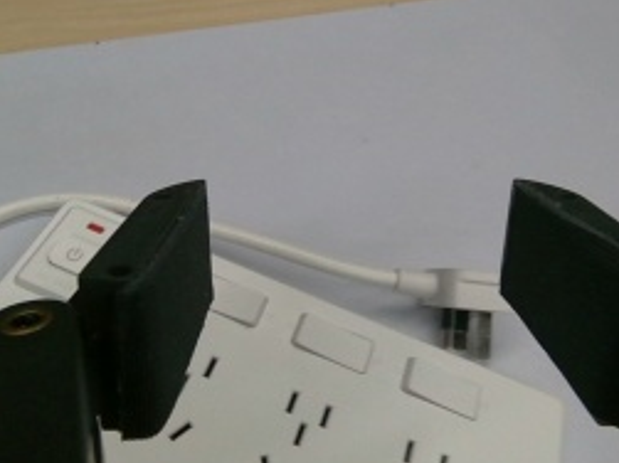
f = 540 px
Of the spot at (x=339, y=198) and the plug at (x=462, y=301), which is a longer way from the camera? spot at (x=339, y=198)
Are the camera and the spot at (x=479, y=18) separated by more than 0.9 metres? No
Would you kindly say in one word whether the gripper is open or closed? Open
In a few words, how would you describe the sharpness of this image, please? Slightly soft and grainy
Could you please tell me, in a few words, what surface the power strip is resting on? A pale grey-white tabletop
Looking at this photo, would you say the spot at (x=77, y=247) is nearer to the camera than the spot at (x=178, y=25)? Yes
